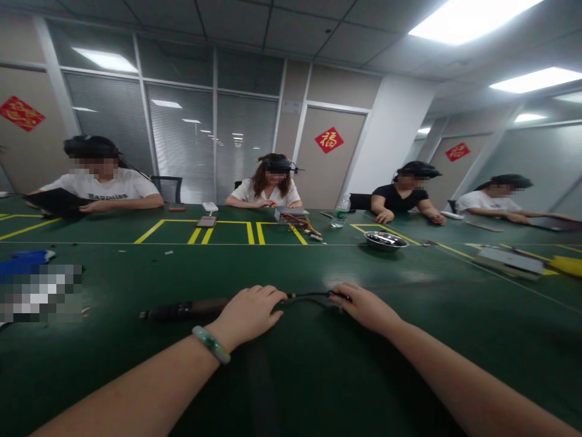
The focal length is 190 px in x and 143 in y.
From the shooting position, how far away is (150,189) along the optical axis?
1.017 meters

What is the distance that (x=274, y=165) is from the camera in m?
1.121

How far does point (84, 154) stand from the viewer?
79.6 cm

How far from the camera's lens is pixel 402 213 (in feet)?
5.413

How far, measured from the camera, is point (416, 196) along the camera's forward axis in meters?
1.698

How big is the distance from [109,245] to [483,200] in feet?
9.699

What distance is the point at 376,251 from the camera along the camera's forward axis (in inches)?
31.78

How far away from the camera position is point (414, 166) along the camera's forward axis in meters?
1.446

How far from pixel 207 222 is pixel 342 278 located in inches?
24.99

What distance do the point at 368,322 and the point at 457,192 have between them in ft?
17.920

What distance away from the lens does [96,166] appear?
2.772 feet

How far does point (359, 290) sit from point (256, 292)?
8.40 inches

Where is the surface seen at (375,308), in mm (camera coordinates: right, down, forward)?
(158, 229, 385)

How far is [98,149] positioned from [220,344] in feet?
4.199

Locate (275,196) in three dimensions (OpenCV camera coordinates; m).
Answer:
(-0.120, -0.207, 1.322)

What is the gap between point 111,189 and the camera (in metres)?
0.948

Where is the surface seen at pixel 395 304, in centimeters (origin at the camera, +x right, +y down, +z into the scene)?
(37.6, 41.8, 74.3)
